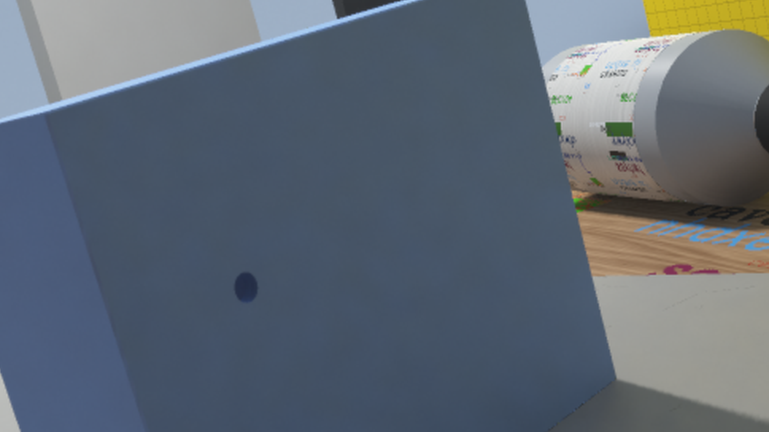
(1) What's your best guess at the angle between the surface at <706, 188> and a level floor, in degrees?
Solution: 54 deg.
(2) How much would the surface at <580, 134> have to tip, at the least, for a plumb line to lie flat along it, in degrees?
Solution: 5 deg.
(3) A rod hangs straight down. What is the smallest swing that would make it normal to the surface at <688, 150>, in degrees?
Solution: 83 deg.
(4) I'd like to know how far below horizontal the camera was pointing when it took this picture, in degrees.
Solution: 10 deg.
